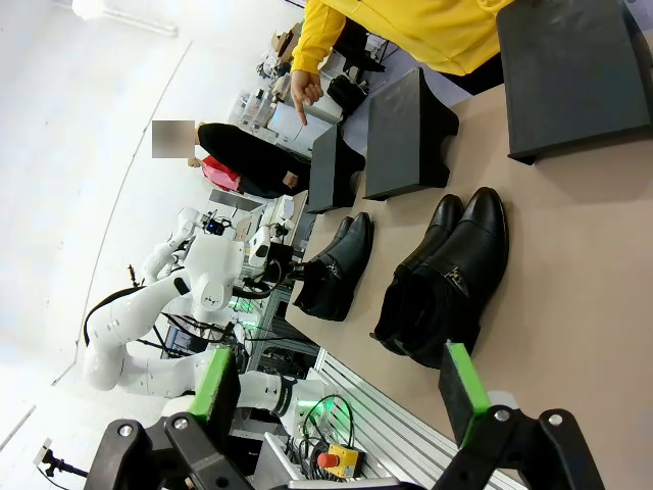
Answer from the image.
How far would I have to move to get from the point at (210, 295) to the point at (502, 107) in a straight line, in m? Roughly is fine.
About 0.68 m apart.
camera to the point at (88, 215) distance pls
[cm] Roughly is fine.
About 418 cm from the camera.
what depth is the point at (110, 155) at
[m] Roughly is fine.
Close to 4.24 m.
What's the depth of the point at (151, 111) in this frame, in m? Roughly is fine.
Somewhere near 4.40 m.
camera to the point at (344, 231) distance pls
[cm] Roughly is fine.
Depth: 93 cm.
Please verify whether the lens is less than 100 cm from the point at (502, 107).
Yes
